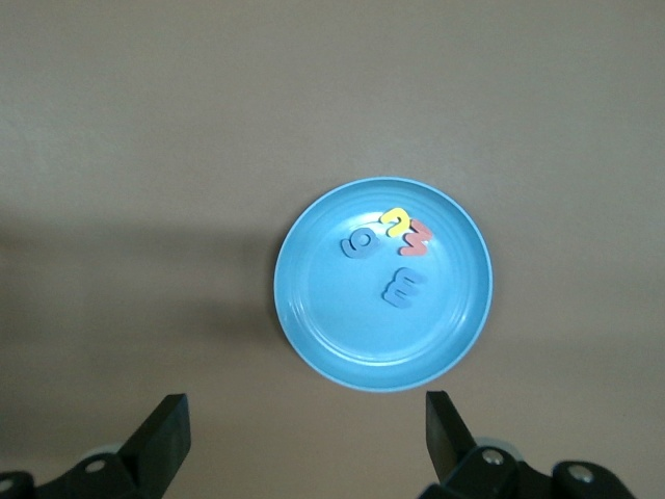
line length the blue plate located at (353, 337) to the point at (568, 401) - 231 mm
camera range to the blue plate located at (353, 337) - 384 mm
straight-line distance the point at (247, 483) to the point at (586, 390) - 356 mm
the point at (295, 325) to the point at (338, 30) straight line - 269 mm
the point at (636, 352) to the point at (303, 22) straight line - 452 mm
distance from camera to the point at (338, 30) - 358 mm
measured depth of the point at (303, 22) - 356 mm
the point at (295, 325) depth - 371 mm
